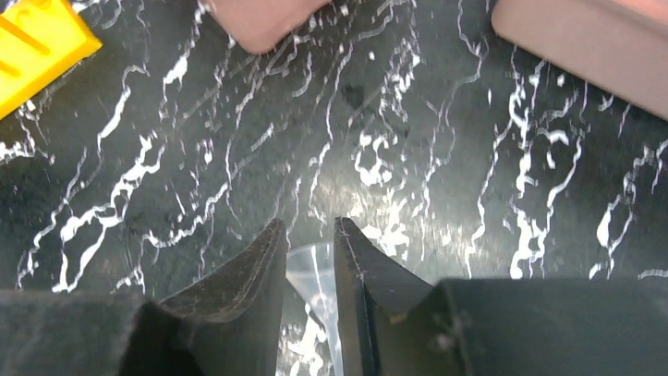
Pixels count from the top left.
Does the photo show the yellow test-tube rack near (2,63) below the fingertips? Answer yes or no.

No.

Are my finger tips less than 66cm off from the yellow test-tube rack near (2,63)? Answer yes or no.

Yes.

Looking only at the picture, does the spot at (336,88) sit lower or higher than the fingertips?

Higher.

